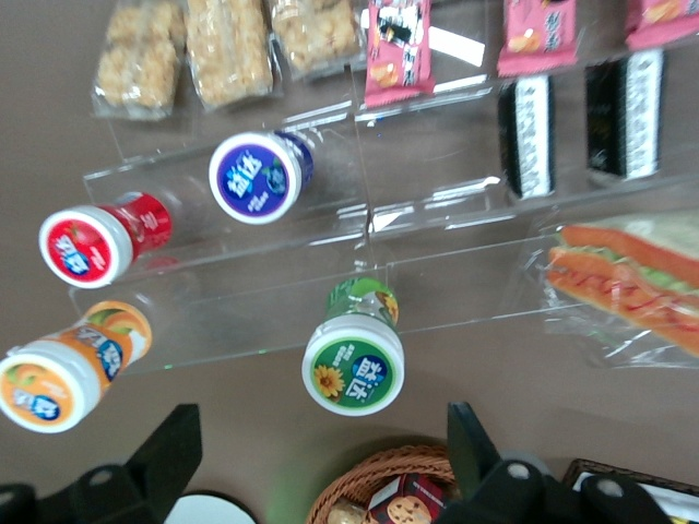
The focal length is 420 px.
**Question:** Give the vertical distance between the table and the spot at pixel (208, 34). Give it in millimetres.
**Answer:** 33

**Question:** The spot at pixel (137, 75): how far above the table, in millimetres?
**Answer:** 55

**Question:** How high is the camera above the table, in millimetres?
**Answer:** 421

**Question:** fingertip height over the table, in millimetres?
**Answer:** 291

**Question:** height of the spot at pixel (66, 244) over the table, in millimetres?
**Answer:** 169

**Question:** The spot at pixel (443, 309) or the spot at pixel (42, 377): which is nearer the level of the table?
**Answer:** spot at pixel (443, 309)

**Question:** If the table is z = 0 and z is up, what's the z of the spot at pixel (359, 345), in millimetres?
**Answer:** 227

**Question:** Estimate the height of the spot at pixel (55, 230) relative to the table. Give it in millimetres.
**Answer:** 169

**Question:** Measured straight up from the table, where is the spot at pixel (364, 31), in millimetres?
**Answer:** 51

